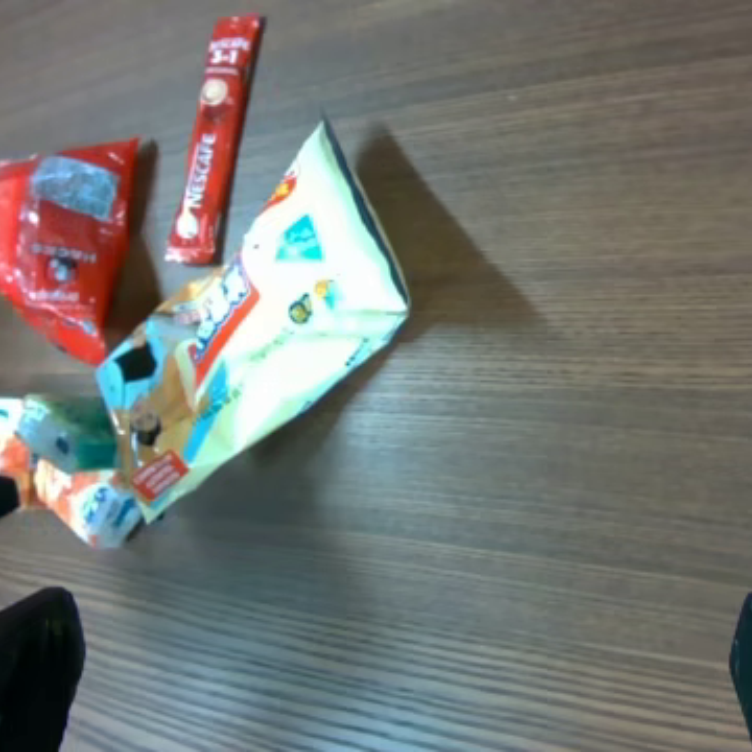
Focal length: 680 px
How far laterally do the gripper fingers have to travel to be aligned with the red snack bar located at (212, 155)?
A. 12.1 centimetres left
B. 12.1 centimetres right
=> A
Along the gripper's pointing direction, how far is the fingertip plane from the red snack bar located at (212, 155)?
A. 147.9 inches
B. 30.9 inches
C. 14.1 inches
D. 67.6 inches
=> C
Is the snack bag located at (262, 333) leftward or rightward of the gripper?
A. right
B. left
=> B
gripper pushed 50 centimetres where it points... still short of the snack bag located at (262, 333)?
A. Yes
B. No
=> B
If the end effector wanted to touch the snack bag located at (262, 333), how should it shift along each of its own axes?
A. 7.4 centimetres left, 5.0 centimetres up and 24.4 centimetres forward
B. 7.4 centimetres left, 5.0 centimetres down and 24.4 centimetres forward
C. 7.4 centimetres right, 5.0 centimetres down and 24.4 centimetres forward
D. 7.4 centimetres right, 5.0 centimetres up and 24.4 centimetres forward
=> B
